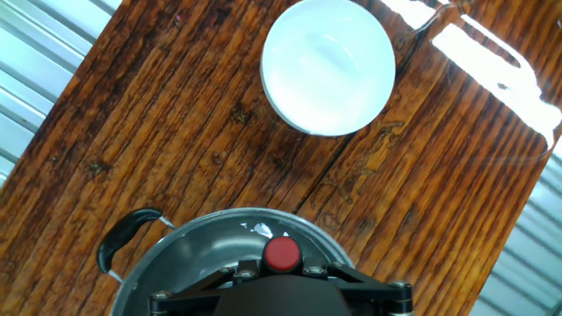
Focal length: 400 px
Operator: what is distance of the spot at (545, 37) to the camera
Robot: approximately 23.1 inches
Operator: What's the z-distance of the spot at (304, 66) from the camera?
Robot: approximately 19.6 inches
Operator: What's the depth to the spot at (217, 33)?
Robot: approximately 19.1 inches
